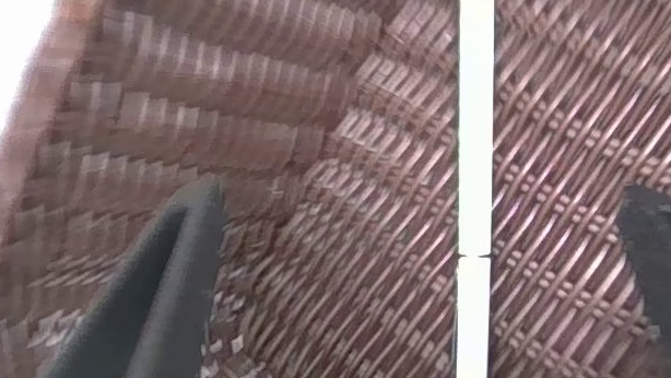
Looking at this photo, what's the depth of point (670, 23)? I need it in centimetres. 18.9 cm.
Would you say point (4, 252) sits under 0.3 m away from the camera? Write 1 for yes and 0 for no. 1
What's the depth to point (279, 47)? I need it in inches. 8.3 in.
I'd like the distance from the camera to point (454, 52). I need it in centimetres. 22.1 cm.
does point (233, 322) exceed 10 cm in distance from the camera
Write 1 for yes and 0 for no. 1
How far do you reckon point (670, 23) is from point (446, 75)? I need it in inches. 2.6 in.
